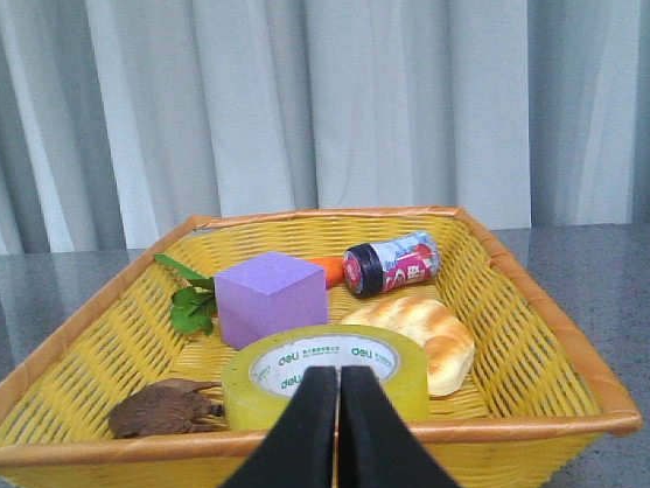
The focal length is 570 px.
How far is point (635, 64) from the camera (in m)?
0.679
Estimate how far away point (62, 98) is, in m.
0.711
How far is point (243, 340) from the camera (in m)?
0.427
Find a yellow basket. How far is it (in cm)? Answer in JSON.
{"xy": [540, 395], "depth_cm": 29.5}
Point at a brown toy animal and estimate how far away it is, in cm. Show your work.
Location: (167, 406)
Endpoints: (111, 411), (213, 403)
Size in pixels = sqrt((213 - 111)**2 + (411 - 403)**2) = 102 px
Physical size ~ 5.3 cm
Depth = focal length * physical size / size in pixels = 570 * 5.3 / 102 = 29.6 cm
